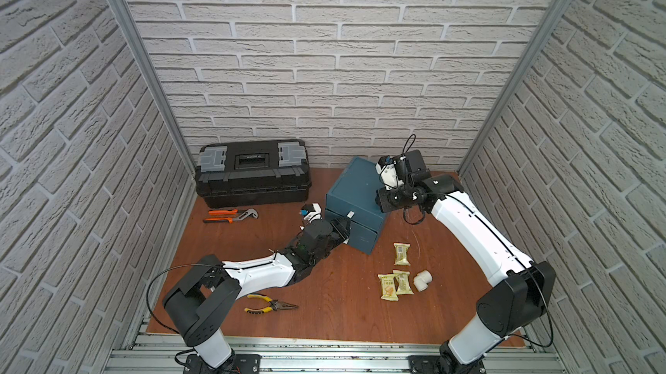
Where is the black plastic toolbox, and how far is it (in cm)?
(263, 172), 98.8 cm
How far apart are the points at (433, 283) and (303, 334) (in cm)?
44.2
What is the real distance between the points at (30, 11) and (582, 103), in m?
1.228
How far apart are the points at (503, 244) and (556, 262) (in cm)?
46.5
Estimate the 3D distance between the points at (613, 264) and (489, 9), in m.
0.721
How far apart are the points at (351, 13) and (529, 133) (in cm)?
65.9
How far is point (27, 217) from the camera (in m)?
0.537
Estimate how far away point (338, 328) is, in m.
0.831
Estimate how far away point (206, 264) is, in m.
0.488
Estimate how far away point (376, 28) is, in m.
0.827
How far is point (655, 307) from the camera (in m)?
0.553
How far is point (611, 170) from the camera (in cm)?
63.3
